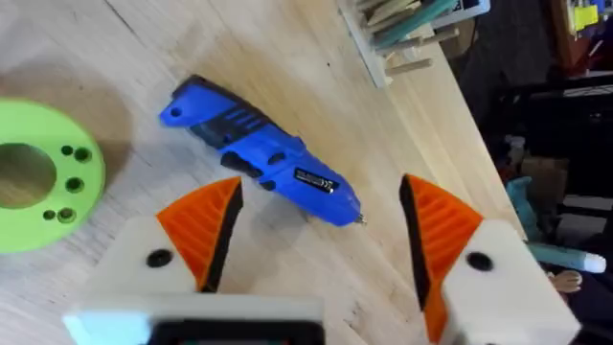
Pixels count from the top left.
The range from the camera to the surface at (x=483, y=45) is 90in.
The estimated depth of the surface at (x=293, y=71) from the camera is 13in.
Comparing how far the surface at (x=3, y=159) and the surface at (x=225, y=274) are from the camera, the nearer is the surface at (x=3, y=159).
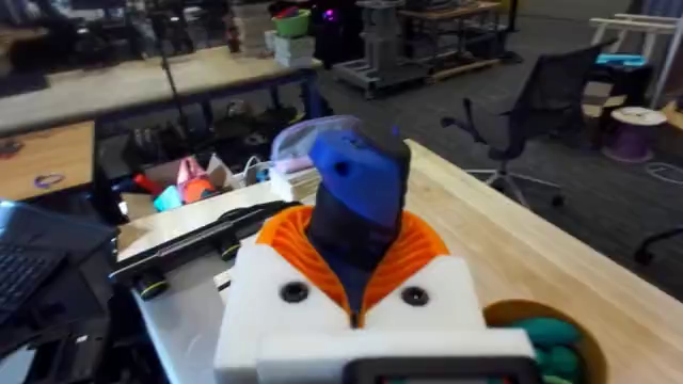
The range from the camera to the surface at (x=35, y=230) is 31in.
The estimated depth of the surface at (x=51, y=90) from the camera is 90in.
Comparing how far the surface at (x=425, y=52) and the surface at (x=45, y=91) are from the camera, the nearer is the surface at (x=45, y=91).
